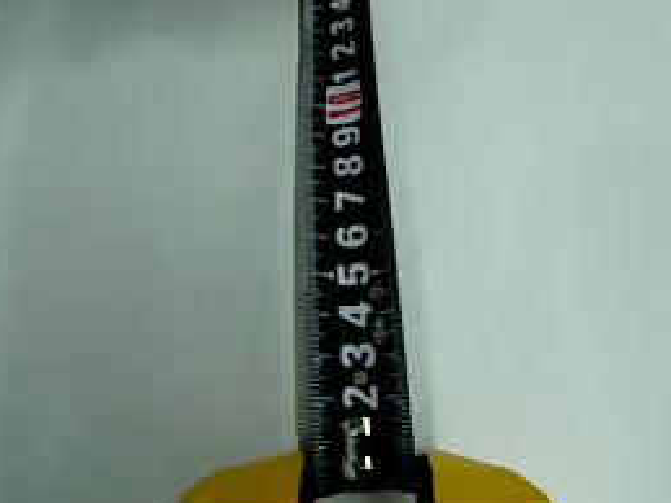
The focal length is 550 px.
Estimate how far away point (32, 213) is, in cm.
15.0
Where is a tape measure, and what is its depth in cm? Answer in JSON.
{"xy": [356, 397], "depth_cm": 10.9}
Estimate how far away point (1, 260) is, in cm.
14.3
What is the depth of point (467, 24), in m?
0.18
